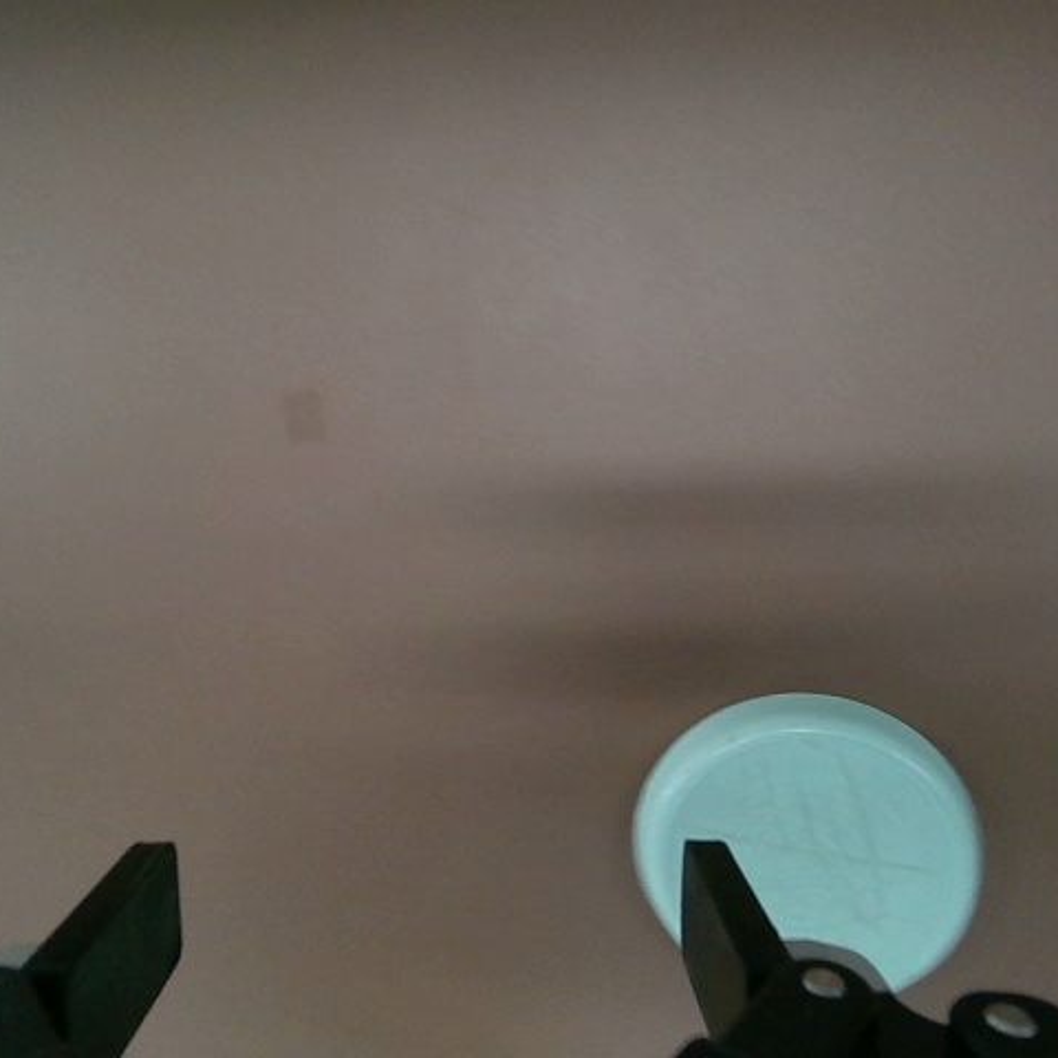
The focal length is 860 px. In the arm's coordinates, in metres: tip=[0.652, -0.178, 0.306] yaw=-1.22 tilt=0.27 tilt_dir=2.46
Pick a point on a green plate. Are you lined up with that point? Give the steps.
Green plate: at (812, 849)
Spot straight below the gripper: (597, 526)
Offset right in the picture ≈ 0.120 m
Offset up in the picture ≈ -0.173 m
Picture right, in the arm's axes = (cos(yaw), sin(yaw)) = (cos(-1.22), sin(-1.22)) = (0.344, -0.939)
Picture up, in the arm's axes = (-sin(yaw), cos(yaw)) = (0.939, 0.344)
Move = offset right × picture right + offset up × picture up = 0.120 × (0.344, -0.939) + (-0.173) × (0.939, 0.344) = (-0.121, -0.172) m
Goal = tip + move = (0.652, -0.178) + (-0.121, -0.172) = (0.531, -0.350) m
Length of the move = √((-0.121)² + (-0.172)²) = 0.210 m
Lined up (within 0.02 m)? 0.210 ≥ 0.02, so no
